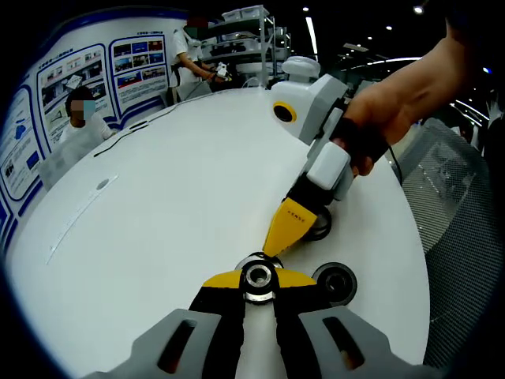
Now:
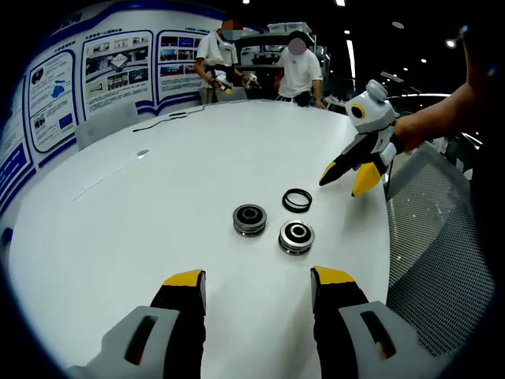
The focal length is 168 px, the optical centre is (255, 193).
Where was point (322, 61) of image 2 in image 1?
[282, 42]
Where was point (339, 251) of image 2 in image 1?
[377, 282]
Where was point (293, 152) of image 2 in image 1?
[281, 147]
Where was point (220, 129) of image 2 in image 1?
[186, 134]
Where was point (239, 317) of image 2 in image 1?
out of view
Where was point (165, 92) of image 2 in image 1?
[126, 104]
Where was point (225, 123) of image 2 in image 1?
[190, 125]
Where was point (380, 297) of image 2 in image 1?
[421, 316]
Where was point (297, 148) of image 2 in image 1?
[283, 141]
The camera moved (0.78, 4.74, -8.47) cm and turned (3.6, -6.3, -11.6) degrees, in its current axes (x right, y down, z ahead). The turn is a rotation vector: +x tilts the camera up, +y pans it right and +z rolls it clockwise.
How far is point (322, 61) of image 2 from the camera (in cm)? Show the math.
Match in image 1: (282, 42)
Lens distortion: too large to triangulate
Depth ≈ 234.6 cm
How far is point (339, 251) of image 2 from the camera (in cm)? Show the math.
Match in image 1: (377, 282)
Lens distortion: too large to triangulate
Depth ≈ 18.2 cm
